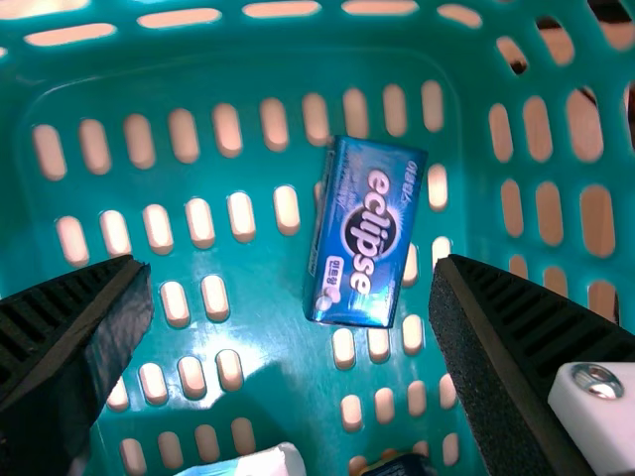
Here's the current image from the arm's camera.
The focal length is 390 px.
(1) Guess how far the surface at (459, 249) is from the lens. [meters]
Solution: Looks like 0.190 m.
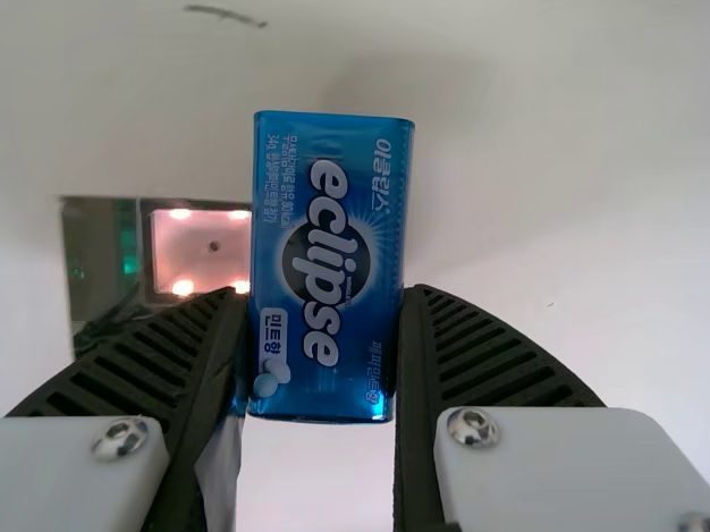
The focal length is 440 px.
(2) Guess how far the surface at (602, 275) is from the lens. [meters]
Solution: Looks like 0.164 m.
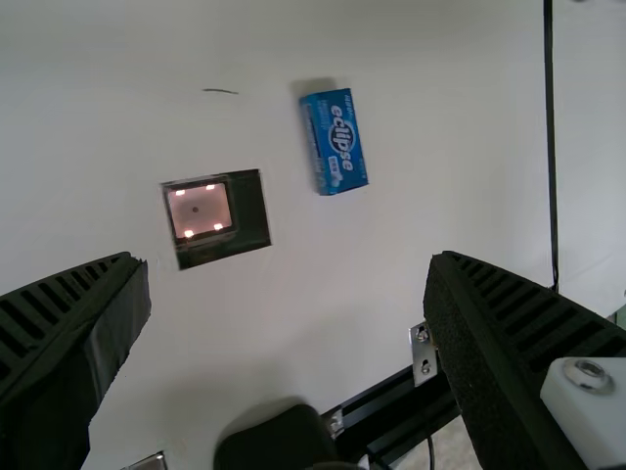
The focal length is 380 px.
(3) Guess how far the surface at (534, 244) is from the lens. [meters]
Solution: Looks like 0.479 m.
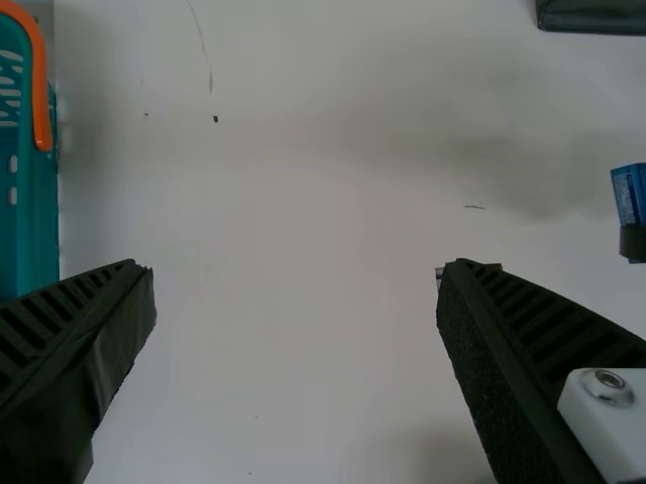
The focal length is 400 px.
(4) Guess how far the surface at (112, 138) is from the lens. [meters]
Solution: Looks like 0.329 m.
